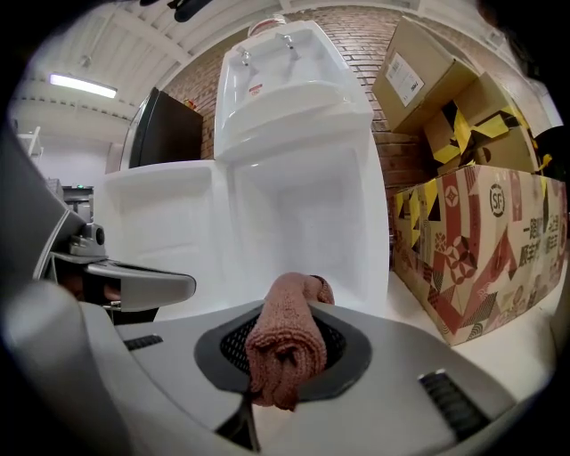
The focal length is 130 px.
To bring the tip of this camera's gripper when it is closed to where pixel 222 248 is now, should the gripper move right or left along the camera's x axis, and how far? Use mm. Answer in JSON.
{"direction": "left", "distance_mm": 119}

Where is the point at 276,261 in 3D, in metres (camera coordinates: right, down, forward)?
(-0.026, 0.099, 0.377)

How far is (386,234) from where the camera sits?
19.2 centimetres

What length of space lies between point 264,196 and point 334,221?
21.0 cm

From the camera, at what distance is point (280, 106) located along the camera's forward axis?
17.2 cm

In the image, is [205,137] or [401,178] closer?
[401,178]

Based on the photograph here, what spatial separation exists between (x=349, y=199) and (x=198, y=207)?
0.385 metres

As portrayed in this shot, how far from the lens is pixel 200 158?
737 millimetres

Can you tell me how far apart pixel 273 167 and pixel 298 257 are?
10.64 inches

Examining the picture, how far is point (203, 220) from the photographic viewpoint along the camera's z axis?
0.872 feet

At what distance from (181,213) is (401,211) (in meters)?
0.640

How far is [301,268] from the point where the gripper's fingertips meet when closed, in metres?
0.318

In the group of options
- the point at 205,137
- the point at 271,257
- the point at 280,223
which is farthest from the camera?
the point at 205,137

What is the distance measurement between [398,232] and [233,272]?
0.561 meters

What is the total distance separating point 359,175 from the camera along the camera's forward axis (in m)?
0.202

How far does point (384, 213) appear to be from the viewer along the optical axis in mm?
191

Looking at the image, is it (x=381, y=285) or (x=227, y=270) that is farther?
(x=227, y=270)

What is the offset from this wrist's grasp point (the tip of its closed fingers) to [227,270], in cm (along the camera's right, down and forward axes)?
(-11.1, 3.5, 14.8)

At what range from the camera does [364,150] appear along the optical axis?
192 mm

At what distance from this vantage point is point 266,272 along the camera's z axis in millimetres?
331

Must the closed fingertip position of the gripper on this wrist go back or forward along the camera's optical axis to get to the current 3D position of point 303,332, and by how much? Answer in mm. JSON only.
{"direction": "back", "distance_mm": 58}

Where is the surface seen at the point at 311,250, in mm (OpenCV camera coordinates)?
(78, 72, 399)

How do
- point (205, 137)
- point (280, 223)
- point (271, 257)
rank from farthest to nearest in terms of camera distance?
point (205, 137) > point (280, 223) > point (271, 257)

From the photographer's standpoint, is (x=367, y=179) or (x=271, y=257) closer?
(x=367, y=179)

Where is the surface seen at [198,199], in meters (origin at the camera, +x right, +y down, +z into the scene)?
(-0.192, -0.061, 0.262)

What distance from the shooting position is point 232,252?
257 millimetres

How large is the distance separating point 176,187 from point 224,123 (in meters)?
0.168
